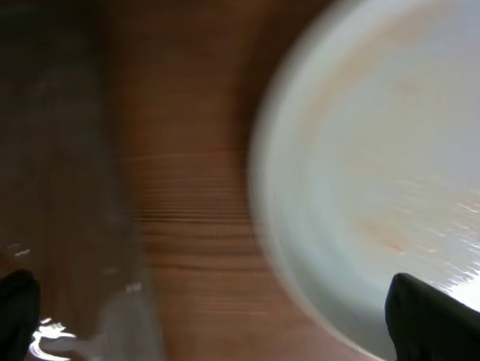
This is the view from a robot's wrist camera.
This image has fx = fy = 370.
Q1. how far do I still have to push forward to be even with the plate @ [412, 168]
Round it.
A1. roughly 8 centimetres

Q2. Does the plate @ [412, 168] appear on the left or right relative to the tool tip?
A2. right

